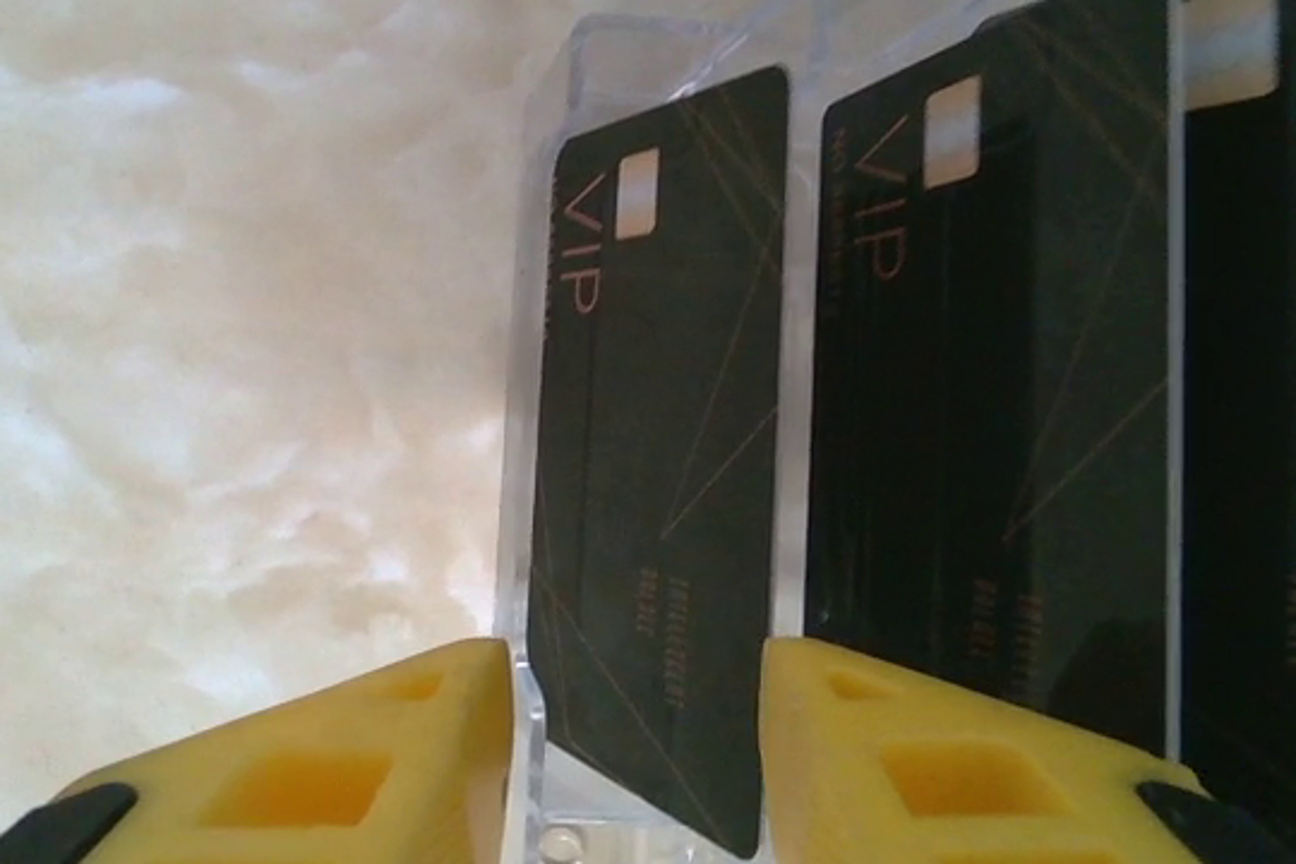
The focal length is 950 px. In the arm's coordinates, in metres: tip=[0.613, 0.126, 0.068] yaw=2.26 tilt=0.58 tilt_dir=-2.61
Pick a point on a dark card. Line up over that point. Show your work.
Dark card: at (661, 370)
Going straight down, the gripper lands at: (617, 637)
Gap right in the image ≈ 0.005 m
Gap up in the image ≈ 0.033 m
Image right, in the arm's axes = (cos(yaw), sin(yaw)) = (cos(2.26), sin(2.26)) = (-0.636, 0.772)
Image up, in the arm's axes = (-sin(yaw), cos(yaw)) = (-0.772, -0.636)
Move = gap right × image right + gap up × image up = 0.005 × (-0.636, 0.772) + 0.033 × (-0.772, -0.636) = (-0.029, -0.017) m
New position = tip + move = (0.613, 0.126) + (-0.029, -0.017) = (0.584, 0.109) m
Distance to move = √((-0.029)² + (-0.017)²) = 0.034 m
Lined up to begin with (within 0.02 m)? 0.034 ≥ 0.02, so no
